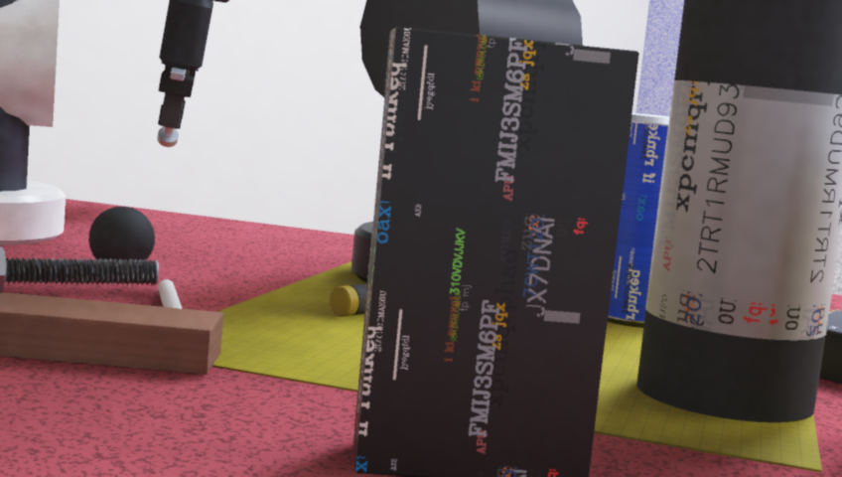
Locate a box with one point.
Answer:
[491,254]

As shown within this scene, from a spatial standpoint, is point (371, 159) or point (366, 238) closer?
point (366, 238)

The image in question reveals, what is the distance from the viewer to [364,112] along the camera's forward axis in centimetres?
430.1

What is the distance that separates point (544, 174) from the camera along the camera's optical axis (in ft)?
1.391

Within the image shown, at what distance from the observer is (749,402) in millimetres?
554

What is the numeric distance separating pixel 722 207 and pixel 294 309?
10.81 inches

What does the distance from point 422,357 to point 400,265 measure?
0.114 feet

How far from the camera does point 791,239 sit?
0.544m

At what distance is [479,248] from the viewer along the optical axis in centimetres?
42.6

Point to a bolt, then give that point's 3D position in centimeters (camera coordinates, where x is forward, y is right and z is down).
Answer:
(76, 270), at (69.5, -20.2, 1.9)

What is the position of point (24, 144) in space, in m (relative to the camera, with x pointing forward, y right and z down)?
(0.868, -0.291, -0.069)

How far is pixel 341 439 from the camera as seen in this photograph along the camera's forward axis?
0.473 metres

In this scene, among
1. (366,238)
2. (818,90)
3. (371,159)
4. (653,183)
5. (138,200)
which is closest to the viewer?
(818,90)

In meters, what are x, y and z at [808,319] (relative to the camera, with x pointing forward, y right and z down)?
(0.555, 0.182, 0.038)

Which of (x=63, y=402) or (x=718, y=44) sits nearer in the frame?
(x=63, y=402)

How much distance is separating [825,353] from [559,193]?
11.82 inches

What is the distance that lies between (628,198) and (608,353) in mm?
119

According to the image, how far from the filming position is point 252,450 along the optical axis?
0.449 metres

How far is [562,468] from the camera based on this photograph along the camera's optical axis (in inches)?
17.35
